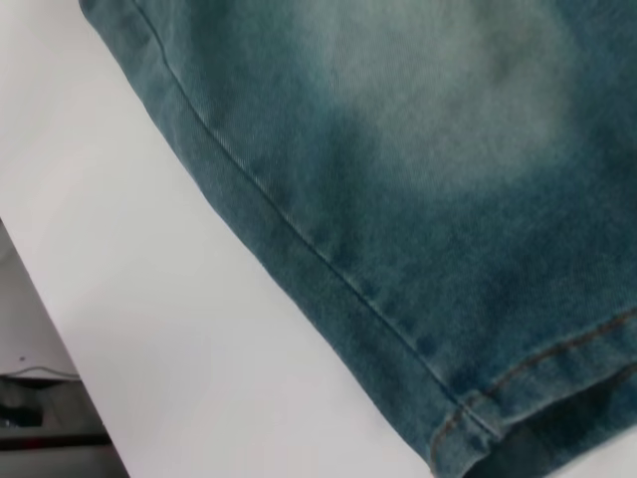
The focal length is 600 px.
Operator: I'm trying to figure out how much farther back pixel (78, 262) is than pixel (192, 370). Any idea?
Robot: approx. 2.0 inches
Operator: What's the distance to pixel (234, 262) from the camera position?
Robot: approx. 11.5 inches
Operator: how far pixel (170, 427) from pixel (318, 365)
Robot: approx. 3.2 inches
